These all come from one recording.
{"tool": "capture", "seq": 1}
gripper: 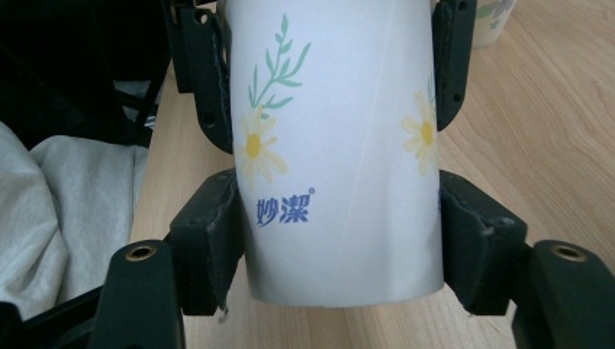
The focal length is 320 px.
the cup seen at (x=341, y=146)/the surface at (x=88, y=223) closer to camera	cup seen at (x=341, y=146)
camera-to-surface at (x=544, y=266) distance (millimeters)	59
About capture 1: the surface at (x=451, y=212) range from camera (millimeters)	79
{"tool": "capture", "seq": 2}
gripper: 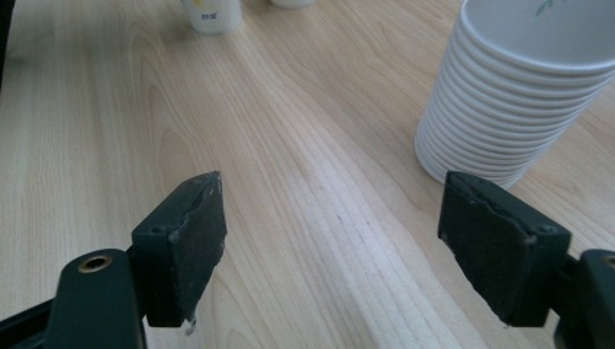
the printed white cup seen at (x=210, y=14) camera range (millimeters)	307
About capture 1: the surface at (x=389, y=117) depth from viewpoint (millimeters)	68
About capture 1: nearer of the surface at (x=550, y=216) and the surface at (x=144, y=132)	surface at (x=550, y=216)
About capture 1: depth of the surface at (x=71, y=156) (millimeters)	265
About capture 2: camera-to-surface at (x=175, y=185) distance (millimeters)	214
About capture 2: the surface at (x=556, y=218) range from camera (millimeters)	188
